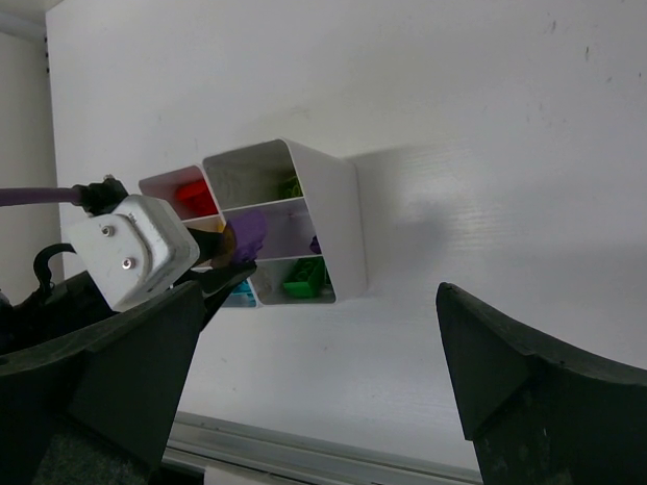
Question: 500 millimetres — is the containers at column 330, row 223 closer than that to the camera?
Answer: Yes

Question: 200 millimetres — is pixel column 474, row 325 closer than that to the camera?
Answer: Yes

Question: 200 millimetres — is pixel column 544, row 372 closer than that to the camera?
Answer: Yes

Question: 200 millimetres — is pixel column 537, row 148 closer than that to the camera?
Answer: No

